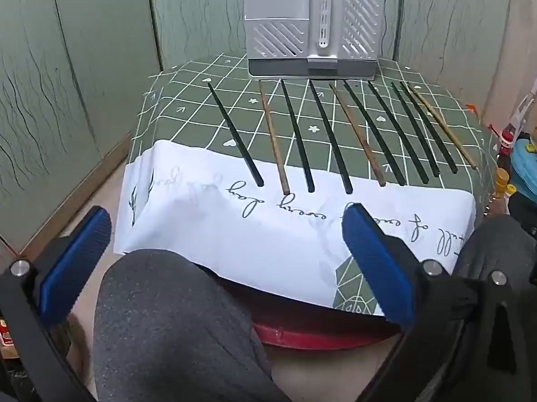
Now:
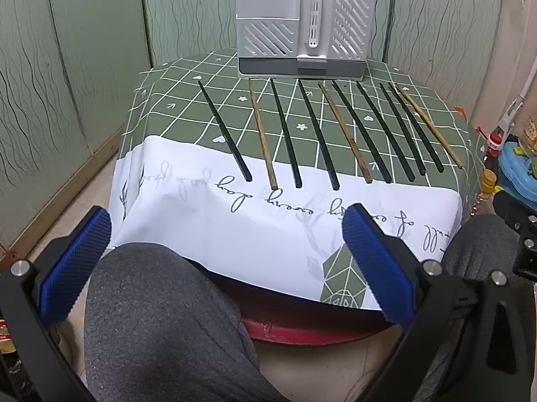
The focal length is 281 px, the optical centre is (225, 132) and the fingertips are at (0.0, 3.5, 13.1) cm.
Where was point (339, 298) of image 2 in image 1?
[352, 304]
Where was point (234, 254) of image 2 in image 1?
[246, 260]
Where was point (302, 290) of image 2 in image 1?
[315, 296]
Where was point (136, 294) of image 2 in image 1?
[145, 302]
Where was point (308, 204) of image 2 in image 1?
[321, 209]
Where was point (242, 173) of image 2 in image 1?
[253, 178]
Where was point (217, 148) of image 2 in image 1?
[228, 152]
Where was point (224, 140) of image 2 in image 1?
[235, 143]
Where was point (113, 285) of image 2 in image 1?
[123, 293]
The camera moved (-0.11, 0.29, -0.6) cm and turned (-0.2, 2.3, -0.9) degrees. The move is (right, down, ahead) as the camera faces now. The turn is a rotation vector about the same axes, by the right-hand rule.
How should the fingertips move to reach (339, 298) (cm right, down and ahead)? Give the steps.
Same point in image 1: (352, 304)
Lens distortion: too large to triangulate
Depth by eye ~ 19.7 cm
Right of the camera ~ 9.8 cm
Down from the camera ~ 14.3 cm
From the fingertips = (right, down, depth) - fingertips = (9.8, 14.3, 19.7) - (0.0, 3.5, 13.1) = (9.8, 10.8, 6.6) cm
Between the fingers? no
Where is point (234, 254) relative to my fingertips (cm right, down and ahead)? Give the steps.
Same point in image 1: (246, 260)
Lens distortion: small
Corrected for the turn = (246, 260) rotated by (0.2, -2.3, 0.9) degrees = (233, 259)
Parallax in y = 259 - 254 = 5 px, too small to triangulate
Depth by eye ~ 24.7 cm
Right of the camera ~ 0.8 cm
Down from the camera ~ 11.5 cm
From the fingertips = (right, down, depth) - fingertips = (0.8, 11.5, 24.7) - (0.0, 3.5, 13.1) = (0.8, 8.0, 11.6) cm
Between the fingers? no
